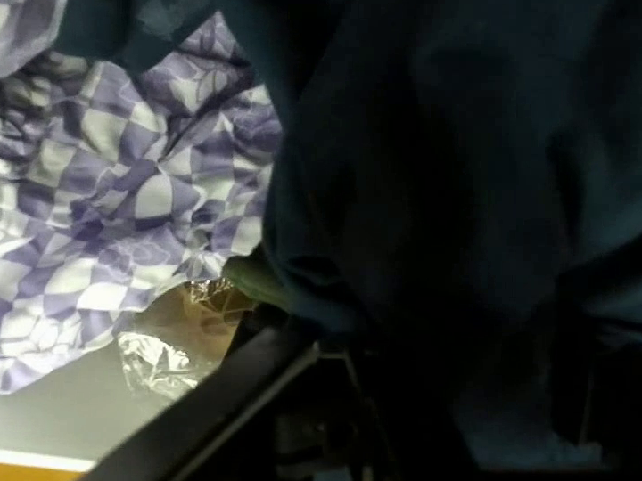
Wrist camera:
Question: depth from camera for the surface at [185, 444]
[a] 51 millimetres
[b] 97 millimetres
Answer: [b] 97 millimetres

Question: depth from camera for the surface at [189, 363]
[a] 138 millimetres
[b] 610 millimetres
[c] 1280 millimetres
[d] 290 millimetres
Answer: [d] 290 millimetres

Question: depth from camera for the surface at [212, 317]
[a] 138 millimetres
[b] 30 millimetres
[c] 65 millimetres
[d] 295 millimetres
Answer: [d] 295 millimetres

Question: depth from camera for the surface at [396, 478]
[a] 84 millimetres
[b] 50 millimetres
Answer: [a] 84 millimetres

